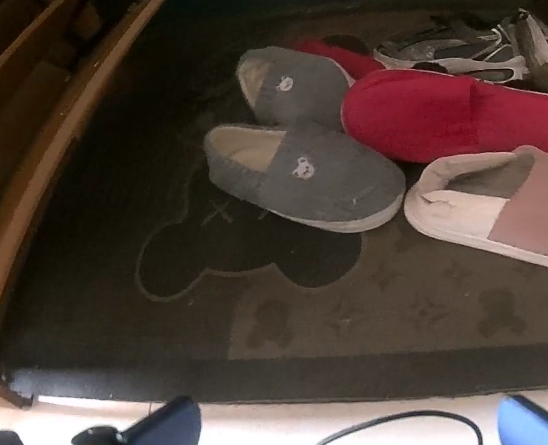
**Work out whether the spot at <31, 62> or the spot at <356, 10> is the more distant one.**
The spot at <356, 10>

**For this image, determine the depth of the spot at <393, 162>.**
About 0.527 meters

**Tell me the distance between the camera and the spot at <451, 233>.**
About 0.460 meters

